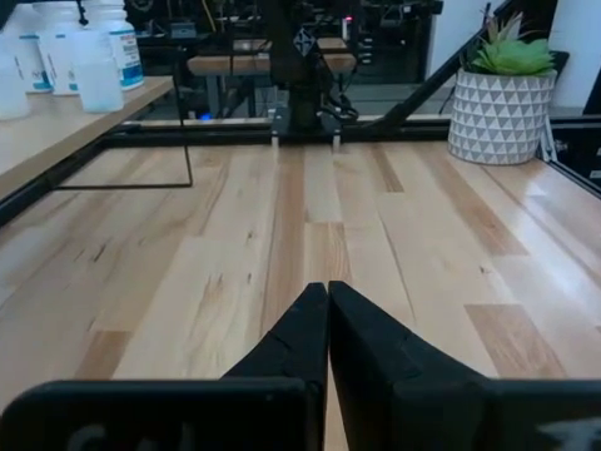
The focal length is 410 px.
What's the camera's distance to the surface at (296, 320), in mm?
80 millimeters
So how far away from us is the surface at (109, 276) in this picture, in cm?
37.8 centimeters
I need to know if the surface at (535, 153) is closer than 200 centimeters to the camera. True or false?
True
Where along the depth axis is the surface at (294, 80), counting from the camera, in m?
0.661 meters
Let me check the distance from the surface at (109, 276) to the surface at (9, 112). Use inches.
6.3 inches
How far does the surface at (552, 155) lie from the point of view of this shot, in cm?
63.0 centimeters
